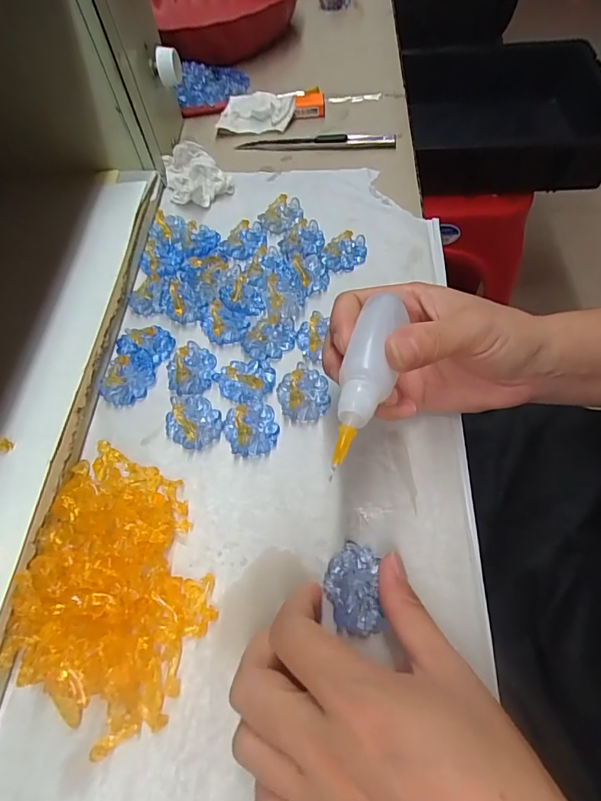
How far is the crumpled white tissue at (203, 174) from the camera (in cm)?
36.9
